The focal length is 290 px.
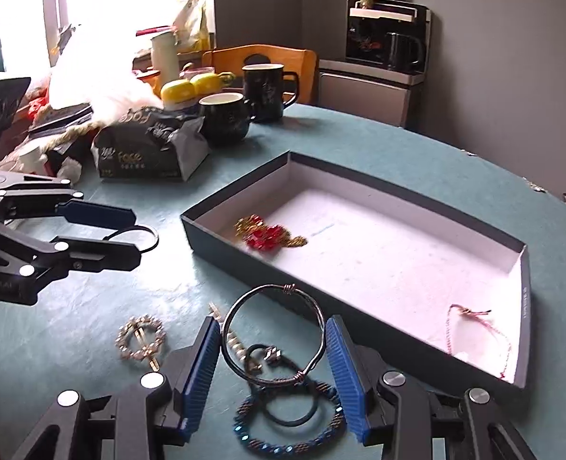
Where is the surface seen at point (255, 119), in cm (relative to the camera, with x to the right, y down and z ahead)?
(-5.3, -22.2, 55.3)

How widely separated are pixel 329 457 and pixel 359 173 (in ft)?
0.882

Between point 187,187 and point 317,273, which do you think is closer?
point 317,273

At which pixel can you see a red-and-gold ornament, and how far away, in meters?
(269,234), 0.268 meters

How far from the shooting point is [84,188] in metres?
0.378

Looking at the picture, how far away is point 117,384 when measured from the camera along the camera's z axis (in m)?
0.158

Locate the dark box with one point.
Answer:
(322, 308)

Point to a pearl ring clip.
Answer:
(141, 339)

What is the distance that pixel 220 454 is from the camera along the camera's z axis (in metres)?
0.130

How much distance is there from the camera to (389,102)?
101.5 cm

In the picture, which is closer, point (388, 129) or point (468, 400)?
point (468, 400)

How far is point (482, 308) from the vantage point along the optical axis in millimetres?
209

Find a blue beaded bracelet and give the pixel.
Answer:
(293, 446)

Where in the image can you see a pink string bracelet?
(478, 337)

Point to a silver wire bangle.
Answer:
(274,294)

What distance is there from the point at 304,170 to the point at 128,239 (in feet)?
0.713

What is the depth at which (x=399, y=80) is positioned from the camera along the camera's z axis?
950mm

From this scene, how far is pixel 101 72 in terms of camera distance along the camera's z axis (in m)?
0.364

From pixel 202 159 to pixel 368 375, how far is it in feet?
1.330

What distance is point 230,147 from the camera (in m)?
0.466

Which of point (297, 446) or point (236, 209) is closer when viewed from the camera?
point (297, 446)

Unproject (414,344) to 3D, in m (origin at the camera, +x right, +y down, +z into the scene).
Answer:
(0.079, 0.066, 0.152)

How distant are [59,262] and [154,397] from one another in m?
0.101
